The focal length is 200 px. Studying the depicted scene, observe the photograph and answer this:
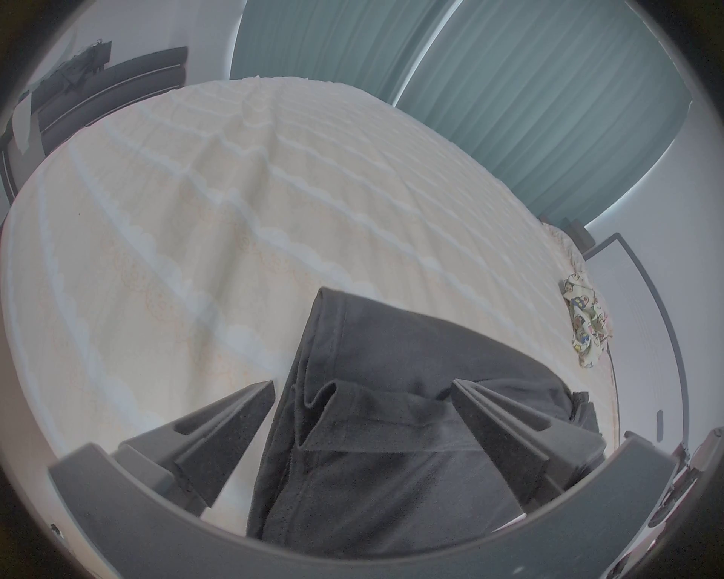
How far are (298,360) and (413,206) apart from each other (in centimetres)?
24.0

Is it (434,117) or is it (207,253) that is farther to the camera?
(434,117)

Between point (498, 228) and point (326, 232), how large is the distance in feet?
1.378

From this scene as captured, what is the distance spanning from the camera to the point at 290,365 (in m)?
0.103

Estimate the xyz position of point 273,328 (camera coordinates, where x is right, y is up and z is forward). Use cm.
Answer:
(-5.2, -2.3, 10.9)

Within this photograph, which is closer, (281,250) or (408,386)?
(408,386)

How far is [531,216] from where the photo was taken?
845mm

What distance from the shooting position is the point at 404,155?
35.8 cm

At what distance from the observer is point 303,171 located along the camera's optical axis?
0.195m

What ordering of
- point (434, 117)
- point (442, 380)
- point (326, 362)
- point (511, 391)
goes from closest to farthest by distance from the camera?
1. point (326, 362)
2. point (442, 380)
3. point (511, 391)
4. point (434, 117)

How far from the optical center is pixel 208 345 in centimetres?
8.9

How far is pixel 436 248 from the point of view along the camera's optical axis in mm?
222

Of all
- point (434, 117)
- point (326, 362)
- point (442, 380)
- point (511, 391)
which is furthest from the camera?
point (434, 117)

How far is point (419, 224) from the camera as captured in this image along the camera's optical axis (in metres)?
0.234

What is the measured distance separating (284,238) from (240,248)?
0.034 meters

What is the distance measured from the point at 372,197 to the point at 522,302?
28.6 centimetres

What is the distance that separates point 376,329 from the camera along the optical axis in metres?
0.121

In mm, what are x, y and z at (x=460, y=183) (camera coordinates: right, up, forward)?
(254, 272, 431)

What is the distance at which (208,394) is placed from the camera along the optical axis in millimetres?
78

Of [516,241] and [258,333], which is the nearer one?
[258,333]

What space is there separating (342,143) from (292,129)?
0.084 meters

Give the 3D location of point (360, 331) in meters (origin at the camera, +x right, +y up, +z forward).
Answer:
(-0.001, -0.025, 0.116)

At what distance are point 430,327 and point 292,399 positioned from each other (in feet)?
0.350
